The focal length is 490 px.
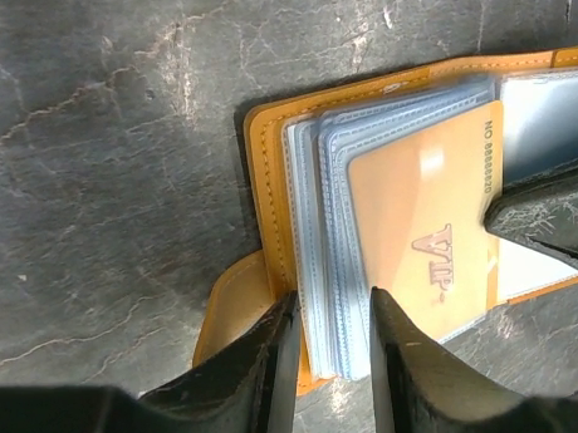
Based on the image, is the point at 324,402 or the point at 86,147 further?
the point at 324,402

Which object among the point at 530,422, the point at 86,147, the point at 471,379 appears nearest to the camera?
the point at 530,422

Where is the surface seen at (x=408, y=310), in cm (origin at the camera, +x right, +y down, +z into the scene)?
(4.1, 3.2, 16.3)

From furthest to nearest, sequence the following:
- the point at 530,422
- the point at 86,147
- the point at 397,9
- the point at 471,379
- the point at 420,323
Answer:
the point at 420,323 → the point at 397,9 → the point at 86,147 → the point at 471,379 → the point at 530,422

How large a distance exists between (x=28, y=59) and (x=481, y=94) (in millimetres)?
113

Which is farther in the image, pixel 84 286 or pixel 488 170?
pixel 488 170

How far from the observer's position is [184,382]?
0.271ft

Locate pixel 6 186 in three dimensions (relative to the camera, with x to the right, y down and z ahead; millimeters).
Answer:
(-58, -6, 107)

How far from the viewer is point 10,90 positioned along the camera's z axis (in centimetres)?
10.1

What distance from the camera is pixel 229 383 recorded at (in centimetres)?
8.1

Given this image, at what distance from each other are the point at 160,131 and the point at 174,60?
0.016m

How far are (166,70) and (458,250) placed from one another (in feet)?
0.351

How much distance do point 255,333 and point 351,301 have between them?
0.164ft

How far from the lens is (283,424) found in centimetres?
10.3

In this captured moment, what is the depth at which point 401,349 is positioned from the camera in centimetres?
9.4

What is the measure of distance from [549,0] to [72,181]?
0.153m

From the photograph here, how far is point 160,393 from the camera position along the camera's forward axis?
0.253ft

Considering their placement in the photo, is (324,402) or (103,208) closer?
(103,208)

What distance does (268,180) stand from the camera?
0.425 ft

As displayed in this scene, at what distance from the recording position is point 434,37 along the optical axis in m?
0.141

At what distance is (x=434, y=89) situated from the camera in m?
0.138

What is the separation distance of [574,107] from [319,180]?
0.092m

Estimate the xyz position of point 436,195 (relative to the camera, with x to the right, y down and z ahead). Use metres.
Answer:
(0.045, -0.007, 0.147)
